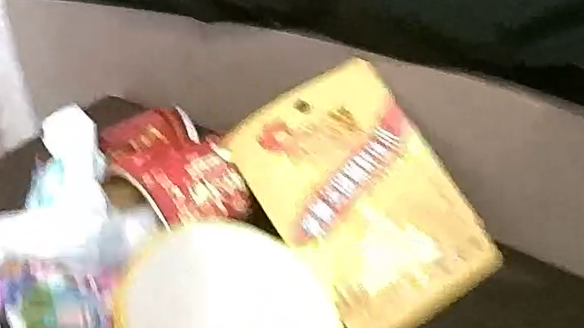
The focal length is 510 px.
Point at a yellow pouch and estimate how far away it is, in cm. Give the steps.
Pixel: (336, 166)
Edges: (287, 94), (439, 310)
Apparent span = √((439 - 287)² + (310 - 94)²) = 264 px
Physical span ≈ 14.8 cm
Distance = focal length × physical span / apparent span = 510 × 14.8 / 264 = 28.6 cm
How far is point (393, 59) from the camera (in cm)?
27.7
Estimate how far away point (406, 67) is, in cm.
27.4
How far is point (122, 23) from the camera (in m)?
0.423
